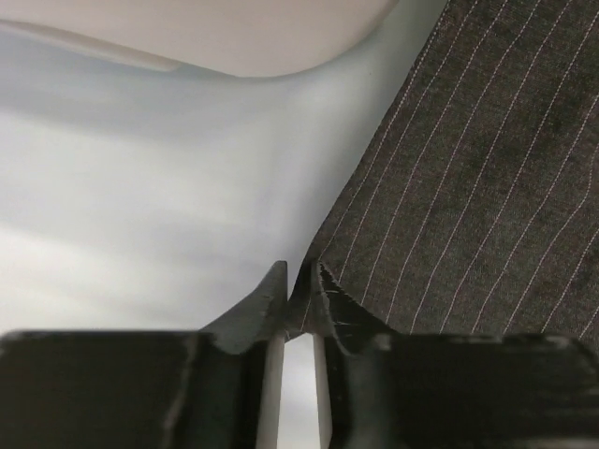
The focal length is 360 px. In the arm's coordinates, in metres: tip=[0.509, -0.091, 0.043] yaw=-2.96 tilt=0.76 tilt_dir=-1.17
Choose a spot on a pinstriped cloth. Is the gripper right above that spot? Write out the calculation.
Pinstriped cloth: pixel (460, 228)
Spot straight below the gripper: (307, 254)
Gap right in the image: about 0.066 m
Gap up in the image: about 0.013 m
Image right, in the arm's axes = (cos(yaw), sin(yaw)) = (cos(-2.96), sin(-2.96)) = (-0.984, -0.181)
Image up, in the arm's axes = (-sin(yaw), cos(yaw)) = (0.181, -0.984)
Move = gap right * image right + gap up * image up = 0.066 * (-0.984, -0.181) + 0.013 * (0.181, -0.984) = (-0.063, -0.025) m
New position = tip + move = (0.509, -0.091) + (-0.063, -0.025) = (0.446, -0.116) m
Length of the move = sqrt((-0.063)^2 + (-0.025)^2) = 0.068 m
Lined up (within 0.02 m)? 0.068 >= 0.02, so no
